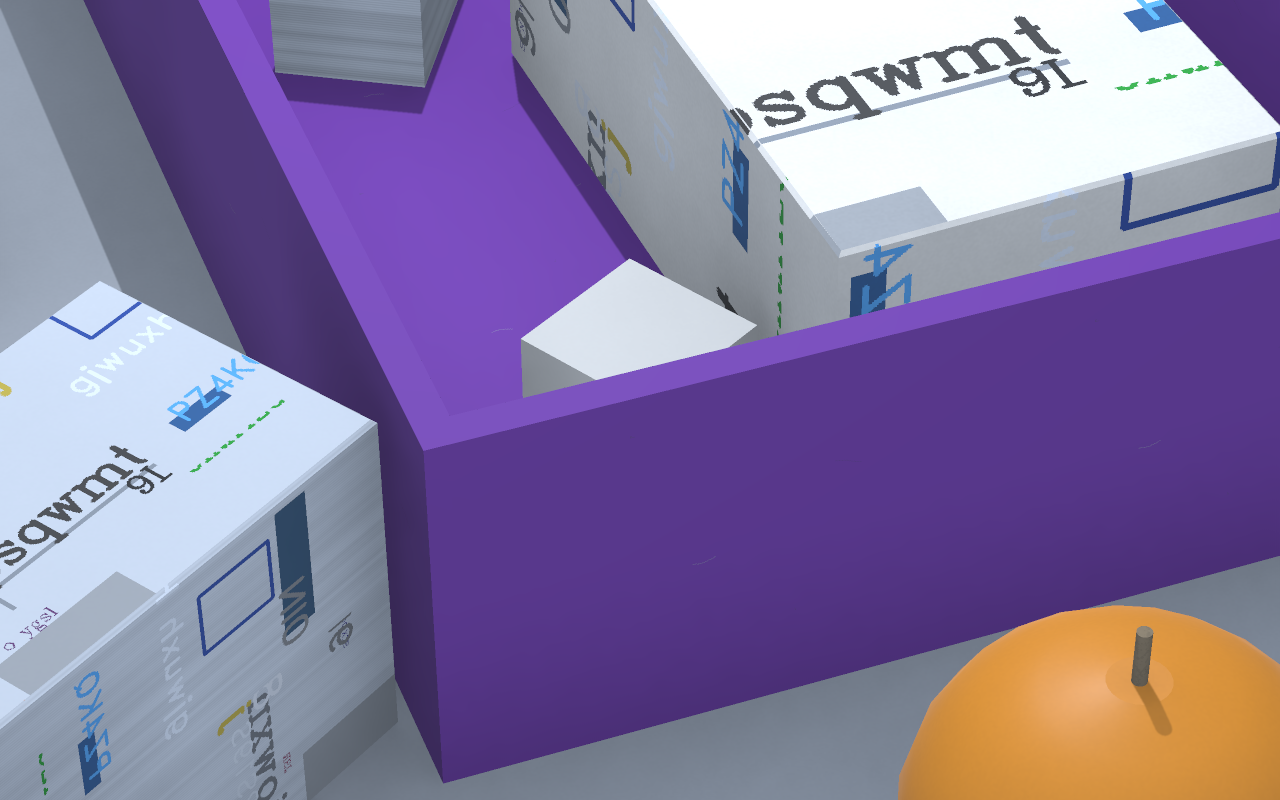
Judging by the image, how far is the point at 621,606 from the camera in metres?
0.628

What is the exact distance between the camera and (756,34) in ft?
2.275

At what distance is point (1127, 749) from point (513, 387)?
19.2 centimetres

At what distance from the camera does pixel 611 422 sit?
0.601m

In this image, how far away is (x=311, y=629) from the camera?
2.014 feet

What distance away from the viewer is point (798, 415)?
0.615 metres

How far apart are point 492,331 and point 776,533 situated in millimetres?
114

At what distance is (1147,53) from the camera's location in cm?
68.8

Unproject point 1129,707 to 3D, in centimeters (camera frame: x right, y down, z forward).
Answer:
(7.3, 4.6, 56.1)

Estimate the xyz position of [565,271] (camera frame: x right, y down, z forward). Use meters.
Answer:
(-0.015, -0.025, 0.740)

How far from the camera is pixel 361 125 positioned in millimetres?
777

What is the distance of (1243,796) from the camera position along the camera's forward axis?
55.5cm

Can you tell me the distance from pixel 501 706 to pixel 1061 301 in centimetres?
11.5

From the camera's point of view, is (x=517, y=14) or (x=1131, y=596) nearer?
(x=1131, y=596)

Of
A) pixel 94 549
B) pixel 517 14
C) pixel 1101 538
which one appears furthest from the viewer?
pixel 517 14

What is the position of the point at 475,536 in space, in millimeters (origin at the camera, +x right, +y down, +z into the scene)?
(-26, 22, 606)

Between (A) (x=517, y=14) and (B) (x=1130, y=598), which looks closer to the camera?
(B) (x=1130, y=598)

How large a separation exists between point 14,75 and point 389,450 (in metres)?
0.216

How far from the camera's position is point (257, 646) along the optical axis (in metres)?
0.602

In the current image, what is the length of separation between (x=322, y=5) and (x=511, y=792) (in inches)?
8.19

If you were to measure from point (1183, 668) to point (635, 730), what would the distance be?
4.59 inches

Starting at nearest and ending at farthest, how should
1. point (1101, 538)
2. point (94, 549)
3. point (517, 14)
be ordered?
point (94, 549)
point (1101, 538)
point (517, 14)

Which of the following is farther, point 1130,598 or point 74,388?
point 1130,598
